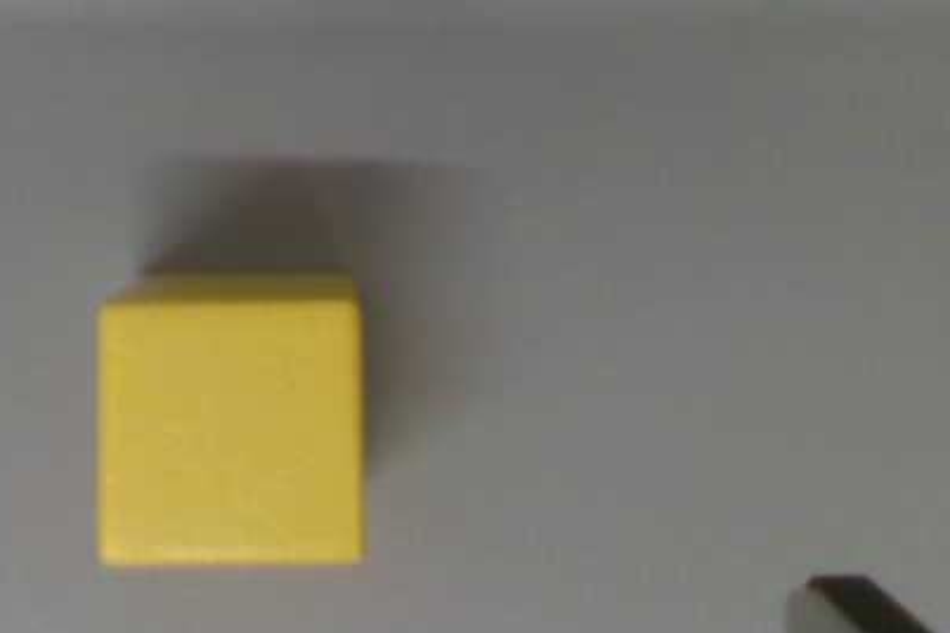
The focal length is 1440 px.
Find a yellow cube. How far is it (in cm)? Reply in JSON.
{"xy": [228, 369], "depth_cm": 24.1}
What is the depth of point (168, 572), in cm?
28.4
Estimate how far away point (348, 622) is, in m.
0.284
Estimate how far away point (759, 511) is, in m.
0.283
